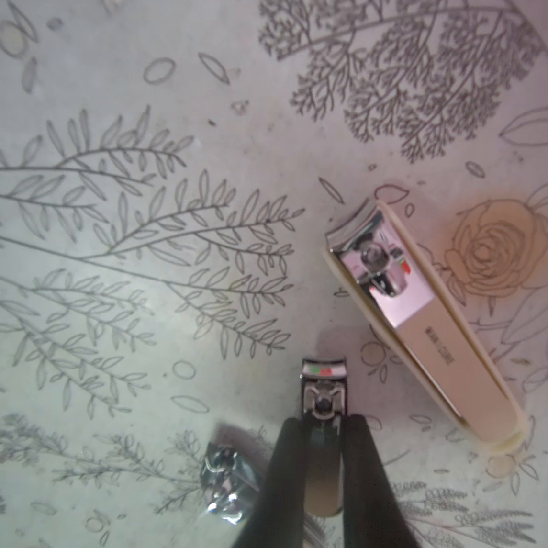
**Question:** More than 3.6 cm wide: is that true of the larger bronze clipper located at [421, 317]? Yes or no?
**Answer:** No.

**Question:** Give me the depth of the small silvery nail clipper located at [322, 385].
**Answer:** Approximately 9.4 cm.

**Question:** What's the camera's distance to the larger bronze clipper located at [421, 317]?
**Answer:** Approximately 7.8 cm.

